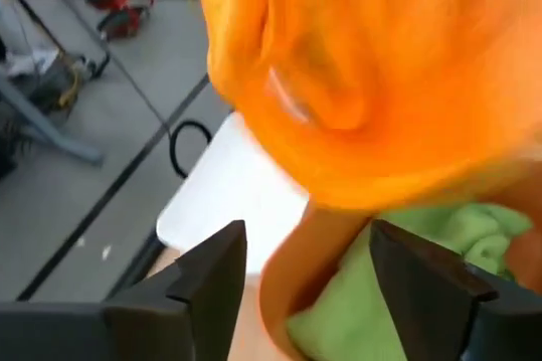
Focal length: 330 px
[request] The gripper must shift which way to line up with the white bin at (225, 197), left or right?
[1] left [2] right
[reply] [1]
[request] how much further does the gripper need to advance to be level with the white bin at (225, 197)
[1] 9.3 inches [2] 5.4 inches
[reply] [1]
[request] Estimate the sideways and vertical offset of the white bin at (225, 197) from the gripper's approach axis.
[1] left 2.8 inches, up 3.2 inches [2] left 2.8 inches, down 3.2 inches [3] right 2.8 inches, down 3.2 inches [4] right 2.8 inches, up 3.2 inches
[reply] [2]
